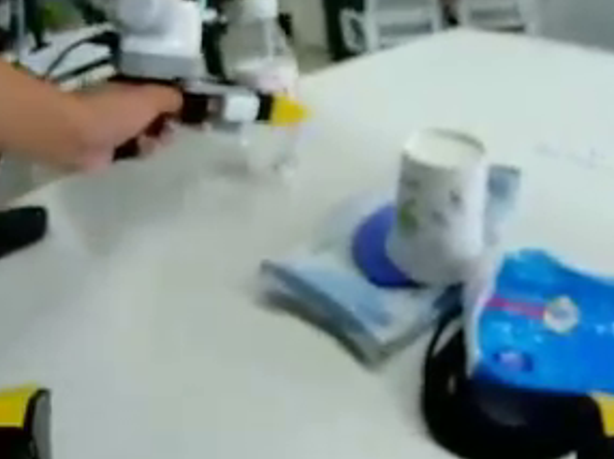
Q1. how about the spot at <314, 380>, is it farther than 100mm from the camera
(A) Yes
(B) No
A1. (A) Yes

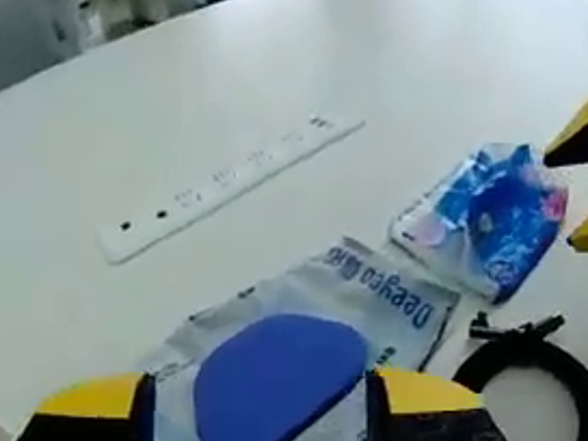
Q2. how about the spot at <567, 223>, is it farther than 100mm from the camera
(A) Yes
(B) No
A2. (A) Yes

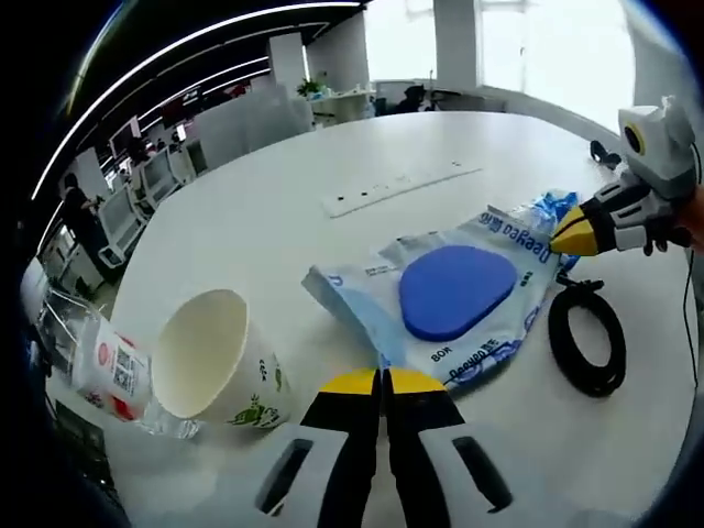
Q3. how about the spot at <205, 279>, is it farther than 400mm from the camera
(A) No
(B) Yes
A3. (A) No

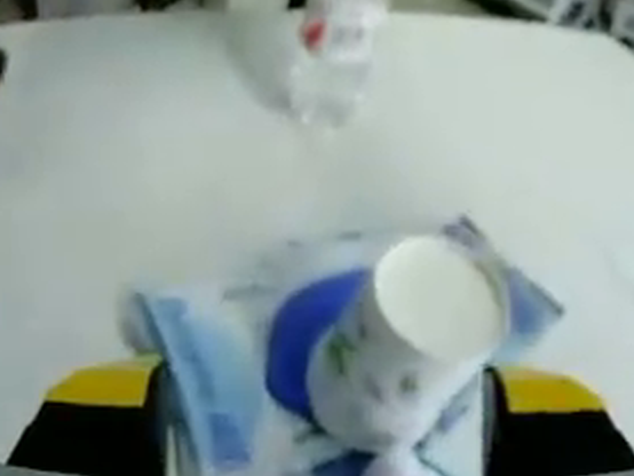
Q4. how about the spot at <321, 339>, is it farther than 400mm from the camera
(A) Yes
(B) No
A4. (B) No

